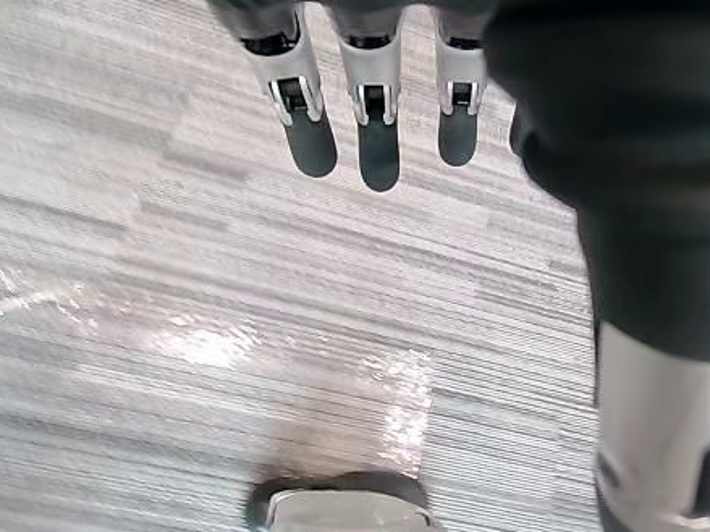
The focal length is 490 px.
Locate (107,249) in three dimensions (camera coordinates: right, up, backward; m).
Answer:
(-0.265, 0.019, -0.562)

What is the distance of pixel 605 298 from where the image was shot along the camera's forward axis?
0.233ft

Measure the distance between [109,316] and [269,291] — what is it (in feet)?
0.53

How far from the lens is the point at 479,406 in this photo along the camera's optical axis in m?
0.58

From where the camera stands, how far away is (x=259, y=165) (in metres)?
0.60

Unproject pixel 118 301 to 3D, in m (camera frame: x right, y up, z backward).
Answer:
(-0.248, -0.037, -0.553)

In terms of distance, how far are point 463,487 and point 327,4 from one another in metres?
0.57

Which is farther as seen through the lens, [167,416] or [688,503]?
[167,416]

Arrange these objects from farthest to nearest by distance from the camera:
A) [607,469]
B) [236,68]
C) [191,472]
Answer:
[236,68] → [191,472] → [607,469]

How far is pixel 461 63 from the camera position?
13.3cm

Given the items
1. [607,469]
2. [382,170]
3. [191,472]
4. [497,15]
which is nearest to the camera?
[497,15]

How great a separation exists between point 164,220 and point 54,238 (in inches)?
4.23

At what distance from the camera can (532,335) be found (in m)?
0.60

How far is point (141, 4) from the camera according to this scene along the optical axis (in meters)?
0.64

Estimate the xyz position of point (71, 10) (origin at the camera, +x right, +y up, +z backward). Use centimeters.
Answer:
(-34.0, 31.0, -62.1)

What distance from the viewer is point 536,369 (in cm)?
59.7

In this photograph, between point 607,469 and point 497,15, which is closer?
point 497,15

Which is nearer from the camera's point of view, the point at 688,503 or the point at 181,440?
the point at 688,503

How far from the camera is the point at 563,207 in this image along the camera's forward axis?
65.5 cm

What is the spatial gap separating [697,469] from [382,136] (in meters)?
0.13

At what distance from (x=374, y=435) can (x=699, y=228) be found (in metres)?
0.54

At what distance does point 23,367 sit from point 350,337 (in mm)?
325

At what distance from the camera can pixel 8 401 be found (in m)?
0.52
